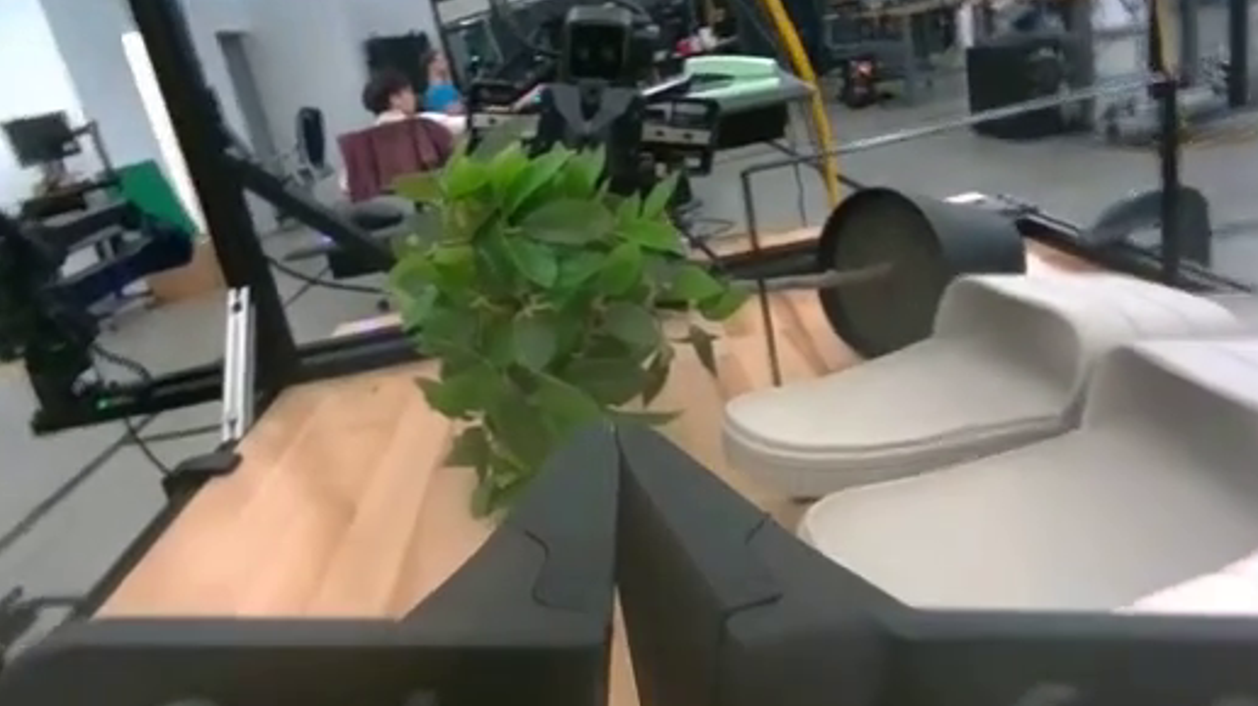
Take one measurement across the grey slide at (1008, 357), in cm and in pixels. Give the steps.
Physical size: about 21.1 cm
Edges: (725, 432), (1219, 302)
Size in the image = sqrt((1219 - 725)^2 + (432 - 302)^2) = 511 px
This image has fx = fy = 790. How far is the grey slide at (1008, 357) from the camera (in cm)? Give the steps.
Distance = focal length * physical size / size in the image = 790 * 21.1 / 511 = 32.6 cm
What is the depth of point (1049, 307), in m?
0.326
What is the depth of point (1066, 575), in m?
0.238
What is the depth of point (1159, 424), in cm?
27.7
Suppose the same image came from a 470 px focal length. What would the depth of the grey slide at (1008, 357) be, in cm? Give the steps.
Distance = focal length * physical size / size in the image = 470 * 21.1 / 511 = 19.4 cm
